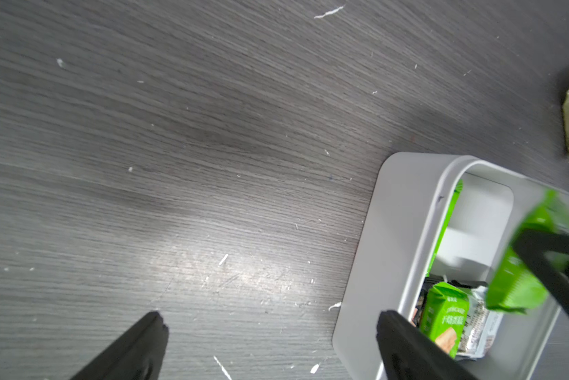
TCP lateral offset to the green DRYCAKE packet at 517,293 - Right 16.6 centimeters.
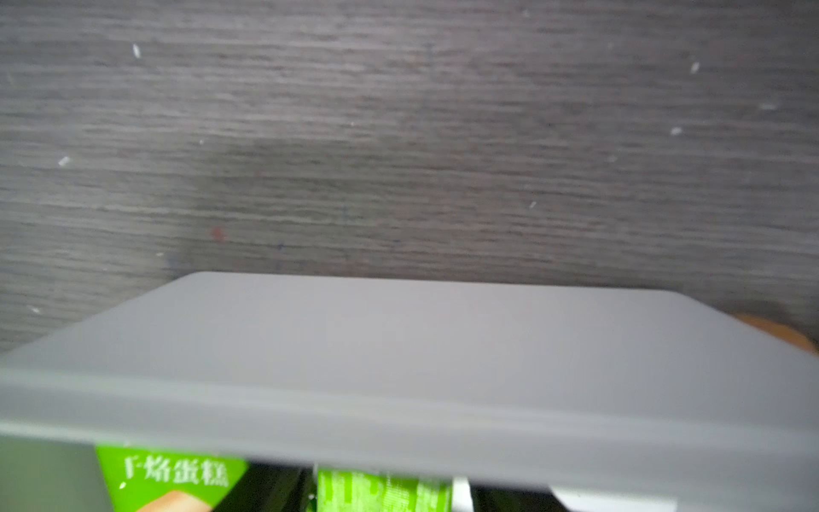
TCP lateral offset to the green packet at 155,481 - Left 6.5 centimeters.
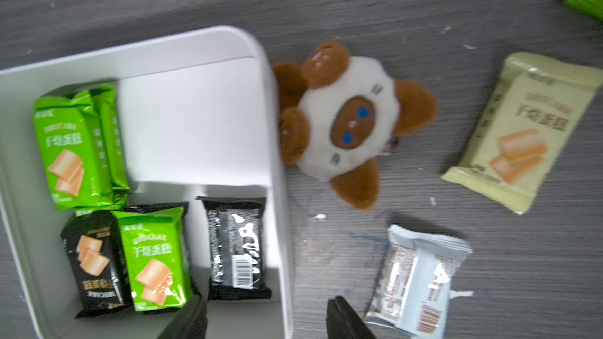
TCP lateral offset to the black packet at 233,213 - Left 3.2 centimeters.
